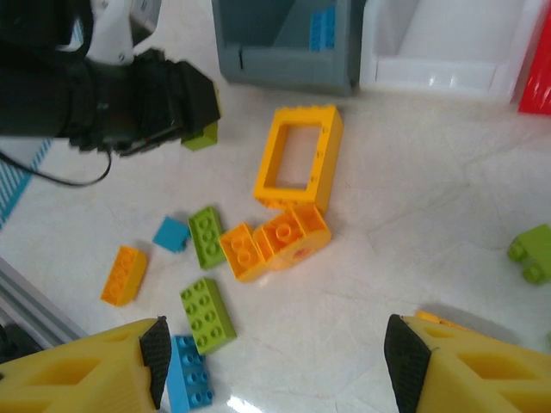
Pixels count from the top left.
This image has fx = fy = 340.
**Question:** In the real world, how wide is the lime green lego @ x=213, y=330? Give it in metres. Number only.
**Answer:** 0.035

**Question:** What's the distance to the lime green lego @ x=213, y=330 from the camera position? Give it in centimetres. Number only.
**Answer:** 30.1

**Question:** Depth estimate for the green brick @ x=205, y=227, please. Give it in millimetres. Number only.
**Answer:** 355

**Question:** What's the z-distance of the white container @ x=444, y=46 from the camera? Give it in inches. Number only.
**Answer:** 12.6

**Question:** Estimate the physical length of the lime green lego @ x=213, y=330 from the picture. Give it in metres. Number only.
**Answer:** 0.064

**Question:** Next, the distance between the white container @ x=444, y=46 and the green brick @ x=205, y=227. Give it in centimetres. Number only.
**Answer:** 29.4

